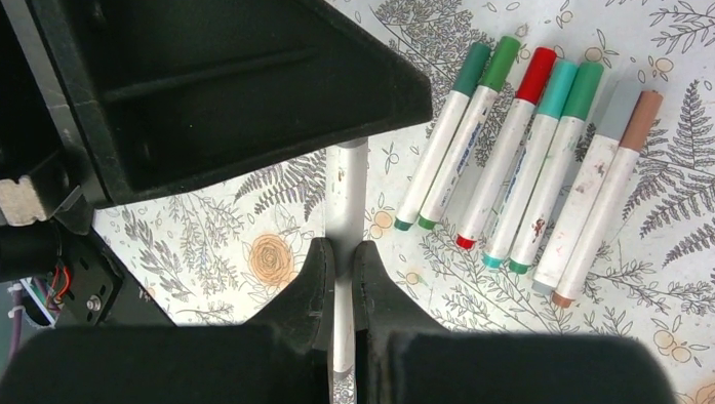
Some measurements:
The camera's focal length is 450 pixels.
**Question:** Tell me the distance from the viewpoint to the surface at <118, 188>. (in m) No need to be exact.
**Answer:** approximately 0.09 m

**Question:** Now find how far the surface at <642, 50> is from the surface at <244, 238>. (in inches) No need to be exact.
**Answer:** approximately 11 in

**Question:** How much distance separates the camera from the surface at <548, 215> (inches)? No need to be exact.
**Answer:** approximately 10 in

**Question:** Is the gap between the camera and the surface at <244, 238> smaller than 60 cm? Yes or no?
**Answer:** yes

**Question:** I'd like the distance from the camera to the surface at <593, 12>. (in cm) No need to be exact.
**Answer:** approximately 24 cm

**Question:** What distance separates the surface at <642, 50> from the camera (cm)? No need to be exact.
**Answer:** approximately 23 cm

